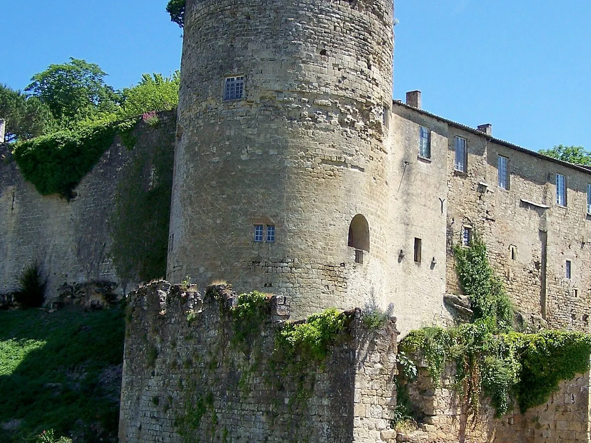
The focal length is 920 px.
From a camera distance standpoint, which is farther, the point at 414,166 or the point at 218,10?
the point at 414,166

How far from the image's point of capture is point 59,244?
3854cm

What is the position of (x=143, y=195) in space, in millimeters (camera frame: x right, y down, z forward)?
(-5766, -962, 35562)

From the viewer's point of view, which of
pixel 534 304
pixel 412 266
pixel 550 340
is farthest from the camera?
pixel 534 304

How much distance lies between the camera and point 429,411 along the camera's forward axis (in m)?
20.7

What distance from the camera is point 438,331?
21182mm

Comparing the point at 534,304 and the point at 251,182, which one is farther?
the point at 534,304

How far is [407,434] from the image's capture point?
1984cm

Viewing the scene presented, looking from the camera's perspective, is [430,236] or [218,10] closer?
[218,10]

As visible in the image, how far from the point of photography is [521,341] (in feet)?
76.0

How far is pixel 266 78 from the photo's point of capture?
27541 mm

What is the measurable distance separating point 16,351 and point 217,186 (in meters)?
11.5

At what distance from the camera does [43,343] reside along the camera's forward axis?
33.9m

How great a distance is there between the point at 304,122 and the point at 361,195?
2781 mm

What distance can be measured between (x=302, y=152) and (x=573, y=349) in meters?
9.68

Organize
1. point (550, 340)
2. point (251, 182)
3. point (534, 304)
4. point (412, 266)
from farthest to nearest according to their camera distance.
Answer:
point (534, 304) > point (412, 266) > point (251, 182) > point (550, 340)

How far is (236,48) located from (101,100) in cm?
4062

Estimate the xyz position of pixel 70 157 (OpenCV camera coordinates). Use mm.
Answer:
(-9270, -2619, 38913)

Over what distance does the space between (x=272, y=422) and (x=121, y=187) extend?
1821cm

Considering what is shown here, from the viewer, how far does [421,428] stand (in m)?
20.3

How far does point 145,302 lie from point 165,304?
0.91 meters

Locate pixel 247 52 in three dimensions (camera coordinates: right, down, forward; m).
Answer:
(-1.42, -5.06, 27.92)

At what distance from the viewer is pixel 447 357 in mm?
21349
